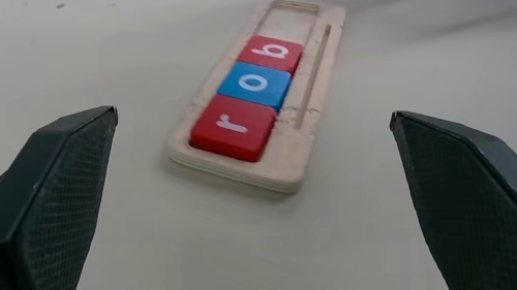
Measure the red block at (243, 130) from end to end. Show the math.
Actual span ≈ 3.5 cm
Endpoints: (199, 118), (268, 137)
Span in pixels = √((268 - 199)² + (137 - 118)²) = 72 px
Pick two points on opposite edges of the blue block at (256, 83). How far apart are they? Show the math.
Actual span ≈ 3.4 cm
Endpoints: (227, 75), (286, 92)
Span in pixels = √((286 - 227)² + (92 - 75)²) = 61 px
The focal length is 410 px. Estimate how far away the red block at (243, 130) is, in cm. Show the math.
Depth = focal length × actual span / span in pixels = 410 × 3.5 / 72 = 19.9 cm
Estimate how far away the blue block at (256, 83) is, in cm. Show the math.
Depth = focal length × actual span / span in pixels = 410 × 3.4 / 61 = 22.9 cm
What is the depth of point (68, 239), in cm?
7.2
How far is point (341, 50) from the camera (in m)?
0.28
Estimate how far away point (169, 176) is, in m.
0.19
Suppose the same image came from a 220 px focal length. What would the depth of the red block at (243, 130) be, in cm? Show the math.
Depth = focal length × actual span / span in pixels = 220 × 3.5 / 72 = 10.7 cm
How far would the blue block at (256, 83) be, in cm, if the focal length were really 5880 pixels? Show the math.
Depth = focal length × actual span / span in pixels = 5880 × 3.4 / 61 = 327.7 cm
